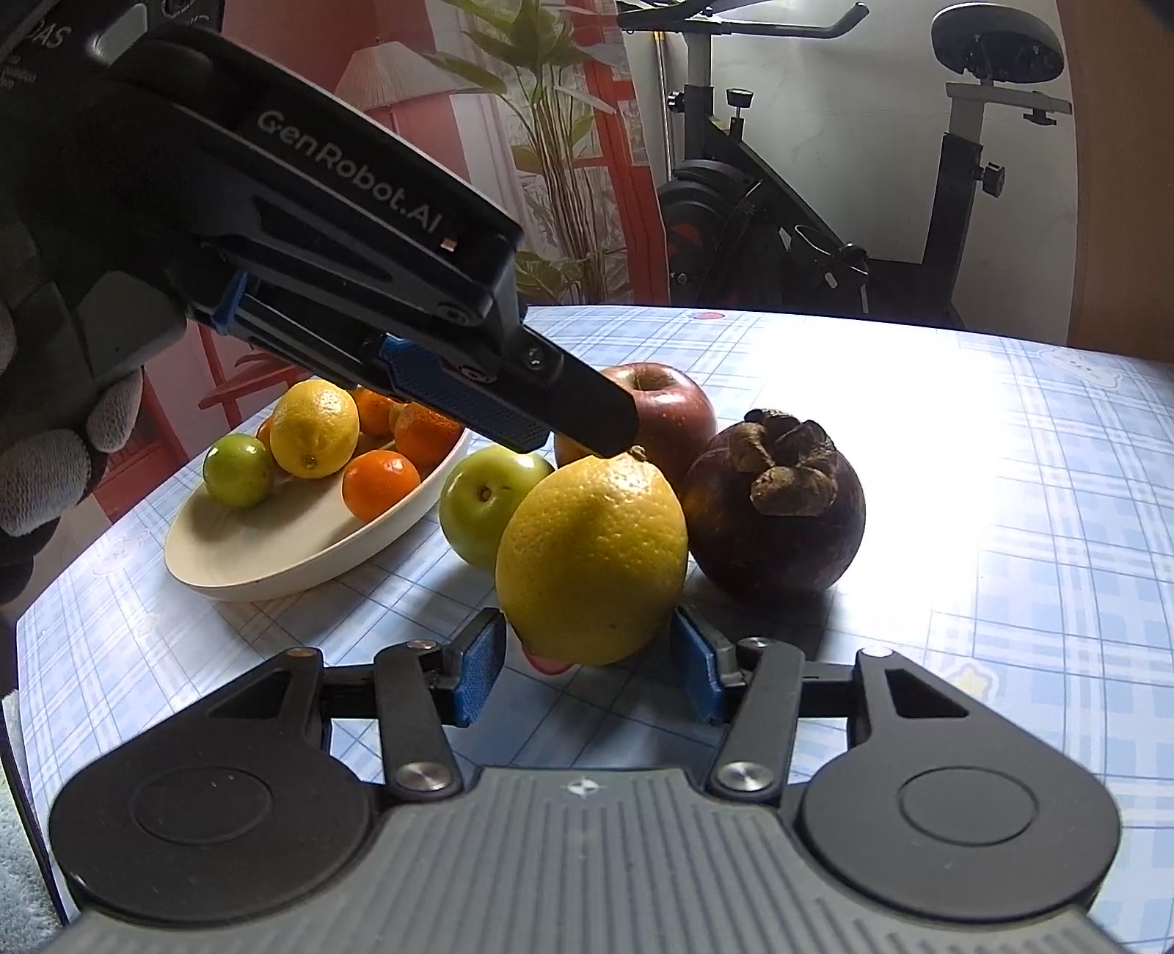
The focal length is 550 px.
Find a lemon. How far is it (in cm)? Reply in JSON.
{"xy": [593, 555], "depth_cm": 12.4}
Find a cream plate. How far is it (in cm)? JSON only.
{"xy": [295, 541], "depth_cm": 25.4}
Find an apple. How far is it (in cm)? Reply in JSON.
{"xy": [483, 492], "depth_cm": 18.9}
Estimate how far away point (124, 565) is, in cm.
28.7
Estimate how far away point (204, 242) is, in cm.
8.4
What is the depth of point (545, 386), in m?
0.121
